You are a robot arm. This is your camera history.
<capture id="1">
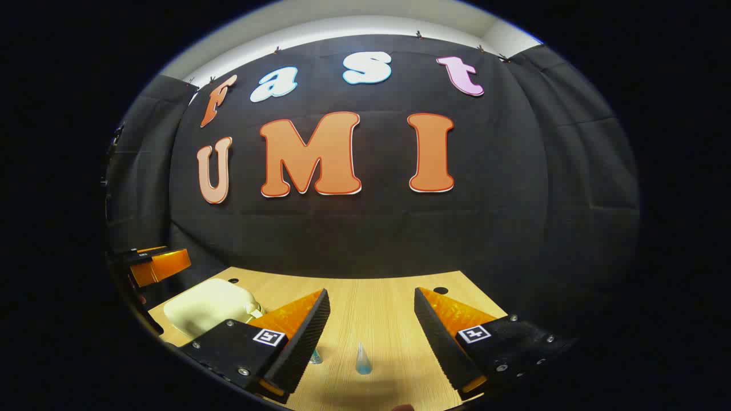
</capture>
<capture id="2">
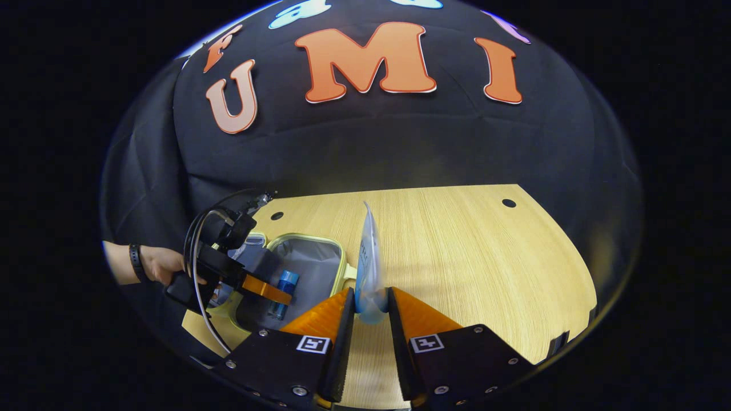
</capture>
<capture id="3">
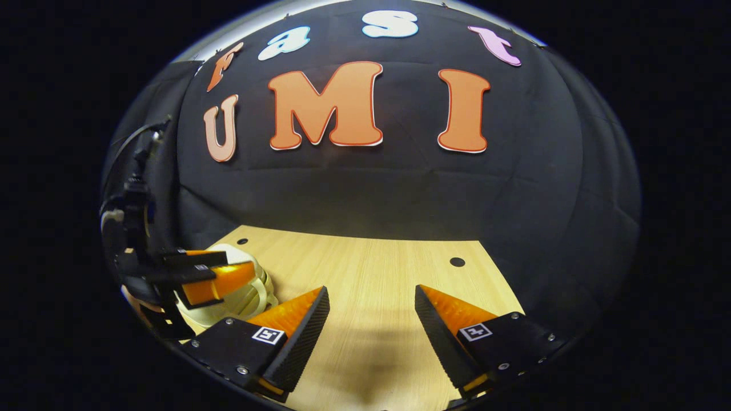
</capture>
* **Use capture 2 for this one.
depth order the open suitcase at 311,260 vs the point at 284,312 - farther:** open suitcase at 311,260
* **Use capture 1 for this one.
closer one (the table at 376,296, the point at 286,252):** table at 376,296
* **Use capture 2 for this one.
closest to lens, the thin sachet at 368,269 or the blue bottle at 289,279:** thin sachet
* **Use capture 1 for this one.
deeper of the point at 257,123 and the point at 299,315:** point at 257,123
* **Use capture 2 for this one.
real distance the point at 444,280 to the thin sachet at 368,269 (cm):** 30.7
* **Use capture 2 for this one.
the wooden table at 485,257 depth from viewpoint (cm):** 37.6
